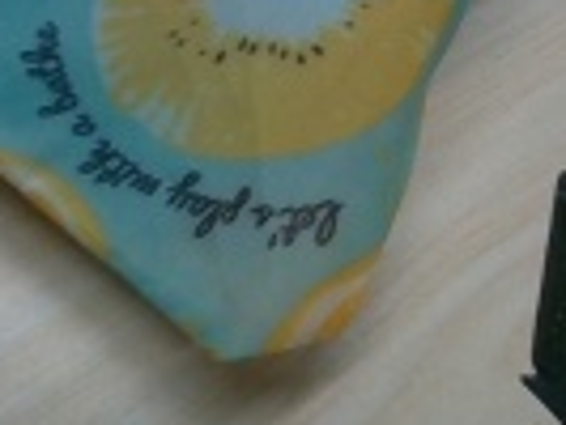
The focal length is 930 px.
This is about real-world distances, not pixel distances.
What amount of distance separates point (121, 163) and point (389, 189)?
0.036 metres

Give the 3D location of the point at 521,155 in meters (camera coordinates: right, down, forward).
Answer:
(0.041, -0.010, 0.172)

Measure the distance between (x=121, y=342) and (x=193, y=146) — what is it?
30 millimetres

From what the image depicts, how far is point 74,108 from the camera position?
0.123 meters

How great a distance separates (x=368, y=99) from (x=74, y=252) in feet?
0.156

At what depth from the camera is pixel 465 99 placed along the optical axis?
0.574 ft

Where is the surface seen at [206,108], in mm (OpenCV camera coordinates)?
(-11, -14, 122)

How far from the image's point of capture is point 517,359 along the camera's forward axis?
5.94 inches

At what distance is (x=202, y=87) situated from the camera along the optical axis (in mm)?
123

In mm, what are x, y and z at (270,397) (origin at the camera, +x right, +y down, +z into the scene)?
(-2, 26, 134)

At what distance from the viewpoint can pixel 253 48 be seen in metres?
0.123

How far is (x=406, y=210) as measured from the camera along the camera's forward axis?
0.520 feet

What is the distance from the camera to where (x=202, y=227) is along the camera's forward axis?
0.121 meters

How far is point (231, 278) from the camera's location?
120mm

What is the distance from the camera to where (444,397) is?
143 millimetres
